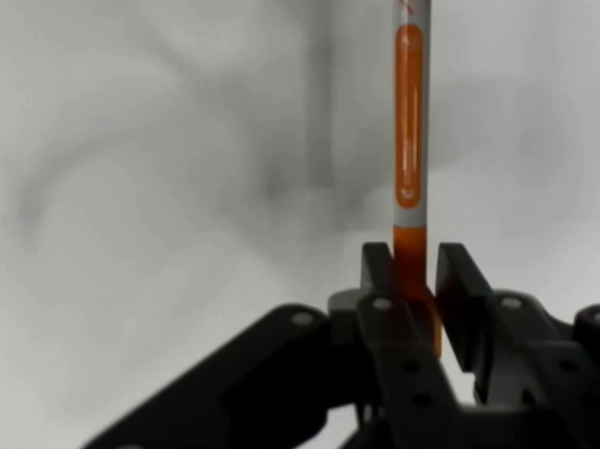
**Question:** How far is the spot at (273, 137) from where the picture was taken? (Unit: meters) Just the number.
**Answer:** 0.230

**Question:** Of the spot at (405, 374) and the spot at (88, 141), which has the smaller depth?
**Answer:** spot at (405, 374)

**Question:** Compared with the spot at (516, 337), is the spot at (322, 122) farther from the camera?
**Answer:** yes

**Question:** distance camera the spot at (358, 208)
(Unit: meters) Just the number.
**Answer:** 0.242

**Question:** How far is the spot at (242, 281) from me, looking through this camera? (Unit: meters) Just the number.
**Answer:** 0.253

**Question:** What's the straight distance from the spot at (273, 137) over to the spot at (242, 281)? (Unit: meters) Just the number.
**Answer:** 0.068

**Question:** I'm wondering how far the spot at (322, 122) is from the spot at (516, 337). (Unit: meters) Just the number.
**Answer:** 0.138

